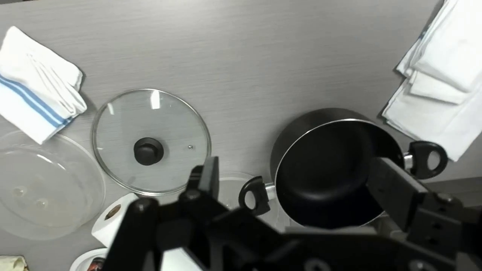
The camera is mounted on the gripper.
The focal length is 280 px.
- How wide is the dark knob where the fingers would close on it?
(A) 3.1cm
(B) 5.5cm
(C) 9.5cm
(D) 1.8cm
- B
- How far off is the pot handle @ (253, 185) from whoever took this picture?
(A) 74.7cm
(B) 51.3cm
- B
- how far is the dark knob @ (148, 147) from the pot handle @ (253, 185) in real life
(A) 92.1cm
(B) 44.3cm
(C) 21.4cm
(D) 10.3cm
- C
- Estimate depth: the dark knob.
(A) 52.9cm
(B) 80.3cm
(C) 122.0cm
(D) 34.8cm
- A
